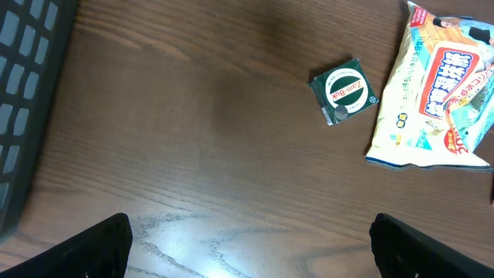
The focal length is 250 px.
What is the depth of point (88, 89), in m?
0.291
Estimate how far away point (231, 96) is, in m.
0.312
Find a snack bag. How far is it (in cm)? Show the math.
Position in the image: (436, 113)
Edges: (428, 167), (467, 18)
Size in the image = sqrt((467 - 428)^2 + (167 - 18)^2) = 154 px
Actual size: about 18.2 cm
Distance = focal length * actual size / size in the image = 250 * 18.2 / 154 = 29.5 cm
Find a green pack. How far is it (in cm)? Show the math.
Position in the image: (342, 89)
Edges: (320, 103), (366, 81)
Size in the image = sqrt((366 - 320)^2 + (103 - 81)^2) = 51 px
Actual size: about 6.4 cm
Distance = focal length * actual size / size in the image = 250 * 6.4 / 51 = 31.4 cm
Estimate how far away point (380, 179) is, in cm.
33.2
